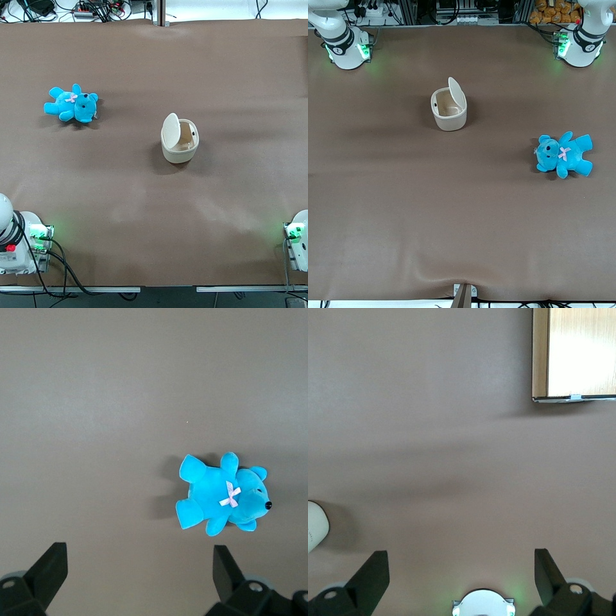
- Tell me the distance from the camera to the point at (413, 358). Reply in plain English.
- The distance from the camera to the point at (413, 358) comes out to 59.8 centimeters.
- i need the depth for the point at (356, 430)
Reply in plain English.
- The distance from the camera to the point at (356, 430) is 64.8 centimeters.
- Give me the depth of the point at (417, 344). Reply in plain English.
- The camera sees the point at (417, 344) at a depth of 59.0 centimeters.
- At what distance from the camera does the point at (344, 519) appear? Reply in plain English.
- The point at (344, 519) sits 70.9 centimeters from the camera.
- Please compute the straight-line distance between the point at (344, 519) and the point at (413, 358). Reply in plain English.
- The straight-line distance between the point at (344, 519) and the point at (413, 358) is 47.3 centimeters.
